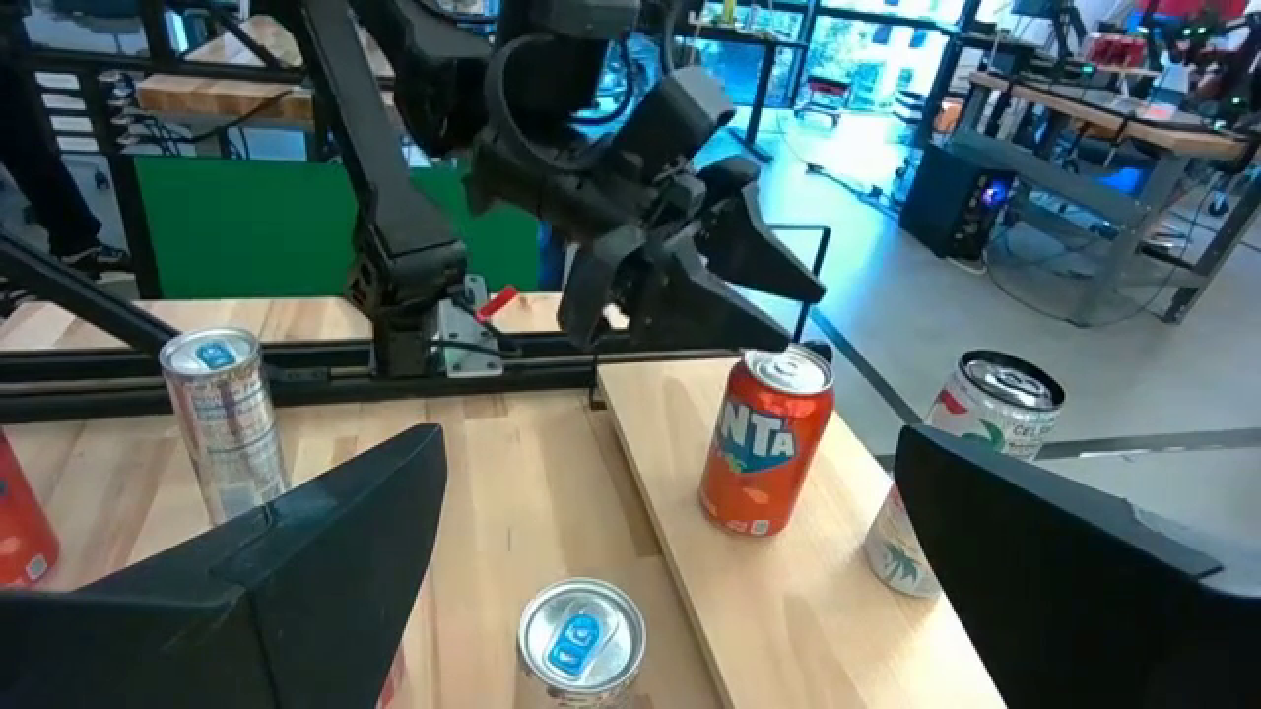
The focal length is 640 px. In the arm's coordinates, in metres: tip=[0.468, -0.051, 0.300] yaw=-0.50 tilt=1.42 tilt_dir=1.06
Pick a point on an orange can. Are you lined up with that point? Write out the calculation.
Orange can: pixel (777, 402)
Spot straight below the gripper: below the image
Gap right in the image ~ 0.092 m
Gap up in the image ~ 0.226 m
Image right, in the arm's axes = (cos(yaw), sin(yaw)) = (cos(-0.50), sin(-0.50)) = (0.878, -0.479)
Image up, in the arm's axes = (-sin(yaw), cos(yaw)) = (0.479, 0.878)
Move = gap right * image right + gap up * image up = 0.092 * (0.878, -0.479) + 0.226 * (0.479, 0.878) = (0.189, 0.154) m
Target = tip + move = (0.468, -0.051) + (0.189, 0.154) = (0.657, 0.103) m
Distance to move = sqrt(0.189**2 + 0.154**2) = 0.244 m
Lined up (within 0.02 m)? 0.244 >= 0.02, so no
